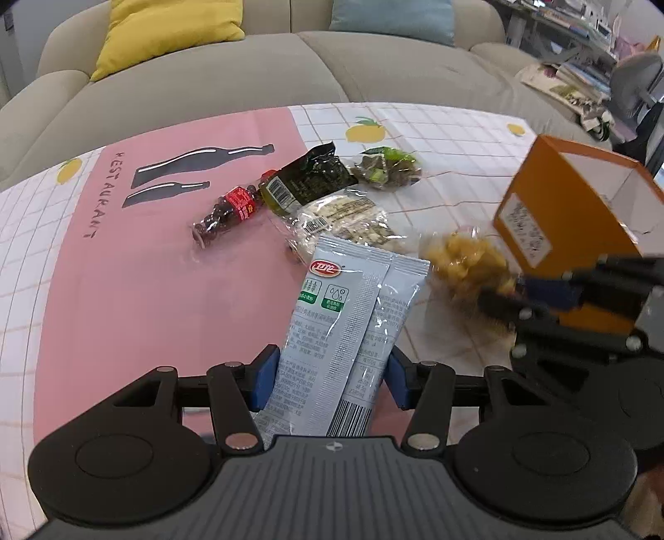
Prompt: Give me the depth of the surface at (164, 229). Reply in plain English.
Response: Along the camera's viewing axis, the surface at (164, 229) is 25.9 cm out.

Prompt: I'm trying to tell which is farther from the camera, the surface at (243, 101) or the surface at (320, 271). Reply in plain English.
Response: Between the surface at (243, 101) and the surface at (320, 271), the object deeper in the scene is the surface at (243, 101).

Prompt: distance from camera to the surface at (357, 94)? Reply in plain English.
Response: The surface at (357, 94) sits 49.5 cm from the camera.

